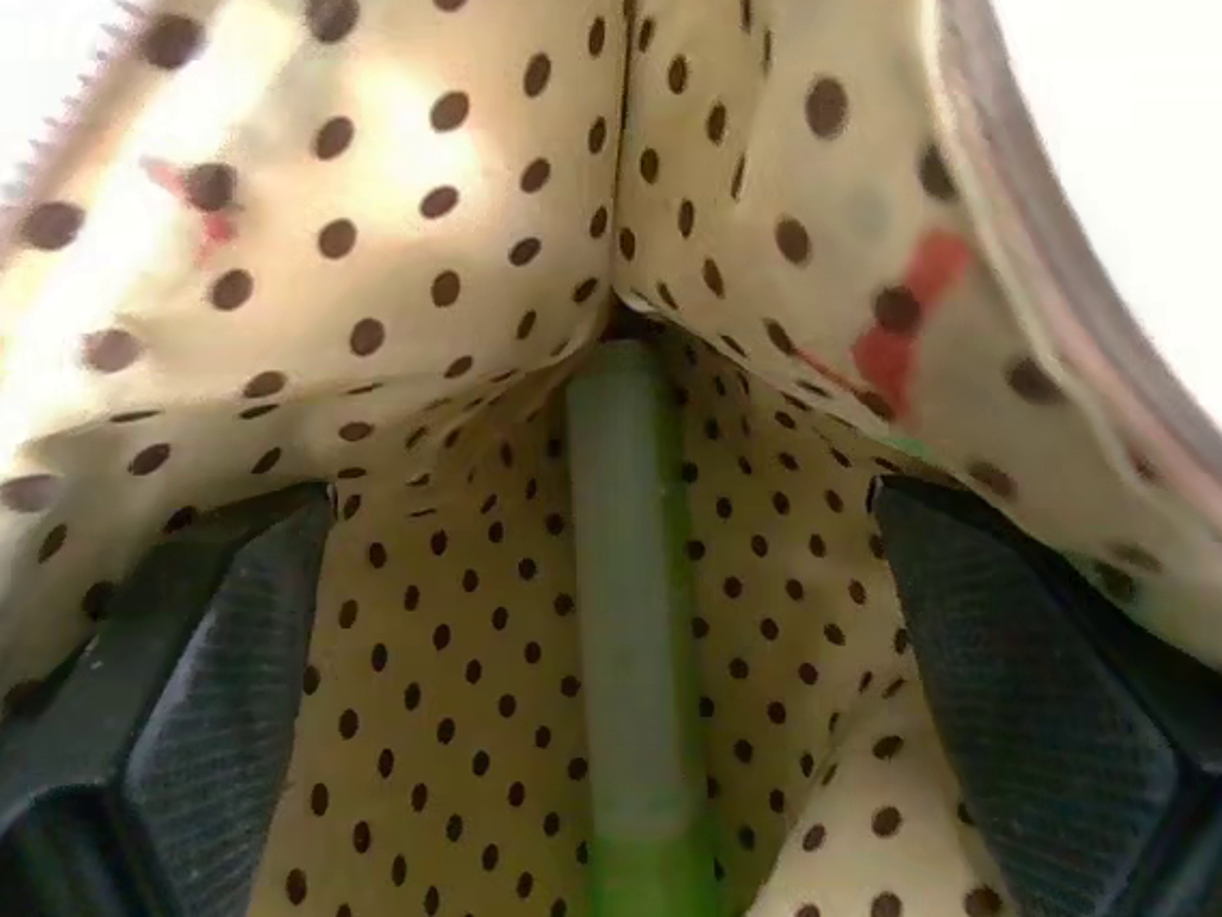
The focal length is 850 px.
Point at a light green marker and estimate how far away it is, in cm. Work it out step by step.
Pixel: (635, 633)
Endpoints: (581, 652), (693, 646)
Span in pixels = √((693 - 581)² + (652 - 646)²) = 112 px
True span ≈ 1.7 cm
Distance = focal length × true span / span in pixels = 850 × 1.7 / 112 = 12.9 cm
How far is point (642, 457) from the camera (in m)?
0.134
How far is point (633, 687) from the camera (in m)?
0.127
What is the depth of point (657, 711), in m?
0.127
